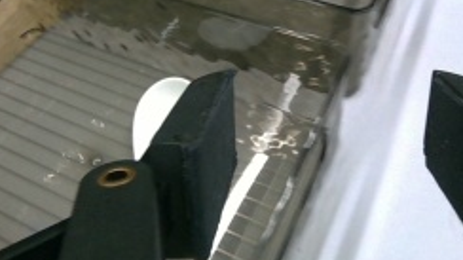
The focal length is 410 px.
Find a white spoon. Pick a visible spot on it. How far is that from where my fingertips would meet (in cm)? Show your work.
Where the fingertips would meet: pixel (331, 103), depth ~ 11.4 cm
White spoon: pixel (164, 93), depth ~ 24.6 cm
Ahead = object depth - fingertip depth = 24.6 - 11.4 = 13.2 cm
Right of the fingertips ~ -8.8 cm
Down from the fingertips ~ 0.3 cm
Straight-line distance = sqrt(ahead**2 + right**2 + down**2) = sqrt(13.2**2 + (-8.8)**2 + 0.3**2) = 15.9 cm
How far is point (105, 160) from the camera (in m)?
0.246
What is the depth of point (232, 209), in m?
0.225
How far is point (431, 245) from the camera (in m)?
0.211
